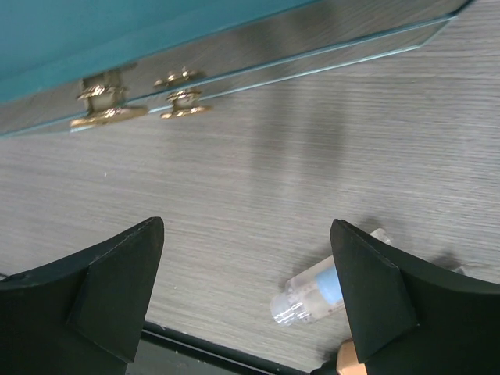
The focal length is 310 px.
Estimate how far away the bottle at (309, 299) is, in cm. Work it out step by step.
Real size ≈ 3.7 cm
Opposite edges: (297, 275), (319, 318)
Size in the image = √((319 − 297)² + (318 − 275)²) = 48 px
Depth = focal length × real size ÷ size in the image = 310 × 3.7 ÷ 48 = 23.9 cm
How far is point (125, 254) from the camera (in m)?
0.105
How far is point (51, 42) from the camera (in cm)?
11.0
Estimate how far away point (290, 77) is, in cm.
23.7
